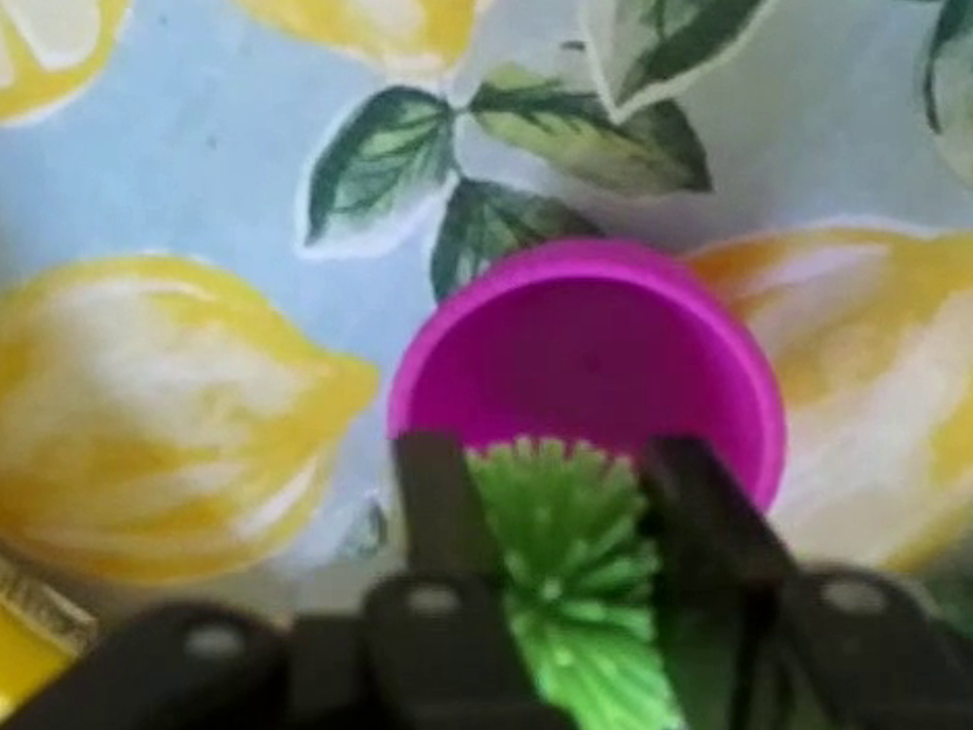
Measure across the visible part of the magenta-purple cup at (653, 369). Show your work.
Real size ≈ 5.5 cm
Edges: (424, 322), (777, 395)
Size in pixels = sqrt((777 - 424)^2 + (395 - 322)^2) = 360 px
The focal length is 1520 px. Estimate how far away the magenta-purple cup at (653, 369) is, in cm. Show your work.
Distance = focal length * real size / size in pixels = 1520 * 5.5 / 360 = 23.2 cm
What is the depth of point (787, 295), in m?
0.254
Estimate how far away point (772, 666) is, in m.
0.130
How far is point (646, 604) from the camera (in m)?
0.164
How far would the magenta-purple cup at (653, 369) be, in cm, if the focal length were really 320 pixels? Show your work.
Distance = focal length * real size / size in pixels = 320 * 5.5 / 360 = 4.9 cm
